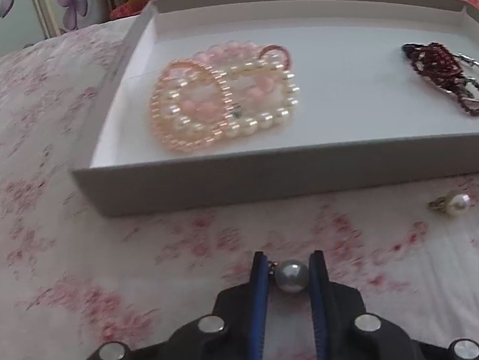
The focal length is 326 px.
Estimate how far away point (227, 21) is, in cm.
26.8
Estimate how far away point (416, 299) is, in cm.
12.3
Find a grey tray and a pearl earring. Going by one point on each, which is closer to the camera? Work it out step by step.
Grey tray: pixel (343, 176), depth ≈ 14.5 cm
Pearl earring: pixel (292, 276), depth ≈ 12.1 cm
Compare the depths: 12.1 < 14.5
Closer: pearl earring
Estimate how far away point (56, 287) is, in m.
0.118
